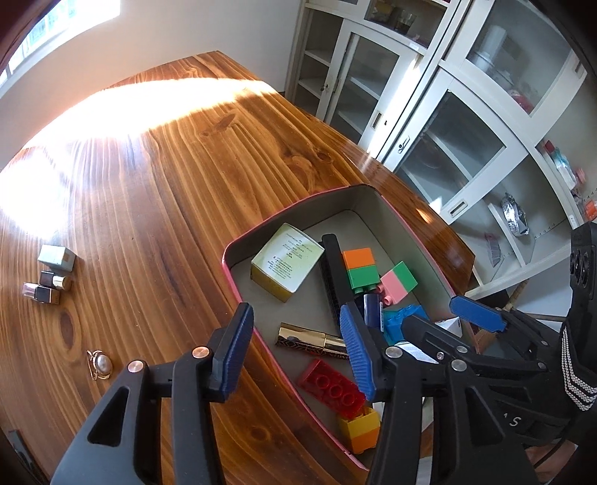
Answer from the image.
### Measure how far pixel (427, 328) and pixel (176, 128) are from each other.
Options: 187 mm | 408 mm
408 mm

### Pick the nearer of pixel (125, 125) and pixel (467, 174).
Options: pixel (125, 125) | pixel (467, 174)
pixel (125, 125)

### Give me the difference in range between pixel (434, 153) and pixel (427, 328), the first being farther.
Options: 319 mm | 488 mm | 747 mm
747 mm

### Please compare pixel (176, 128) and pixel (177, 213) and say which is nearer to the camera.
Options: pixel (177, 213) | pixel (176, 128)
pixel (177, 213)

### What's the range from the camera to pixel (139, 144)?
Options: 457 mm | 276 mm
276 mm

